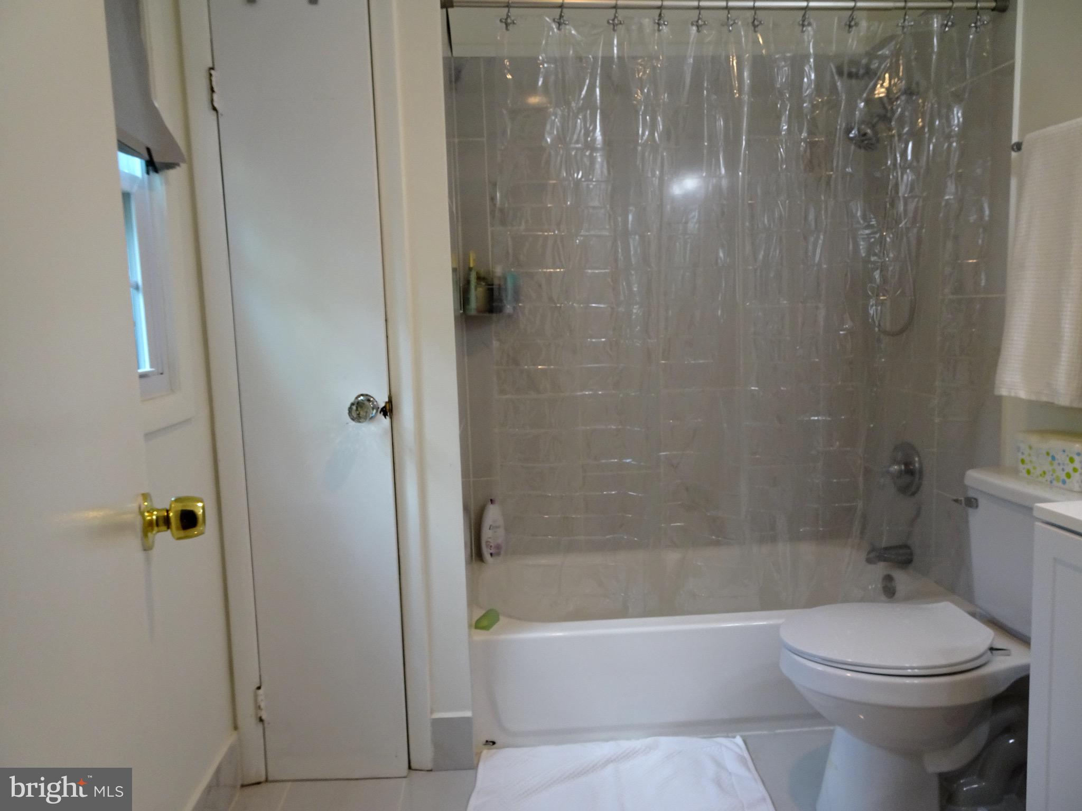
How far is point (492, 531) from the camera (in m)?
2.74
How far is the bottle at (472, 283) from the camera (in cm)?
261.2
